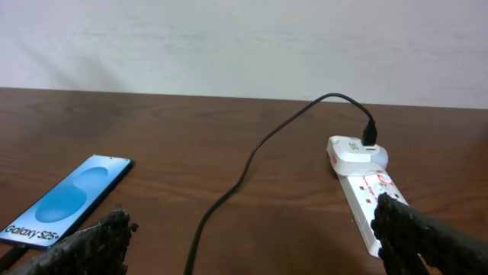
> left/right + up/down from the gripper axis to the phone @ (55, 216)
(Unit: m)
left by 0.218; down by 0.132
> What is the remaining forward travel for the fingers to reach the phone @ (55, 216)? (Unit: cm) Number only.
14.7
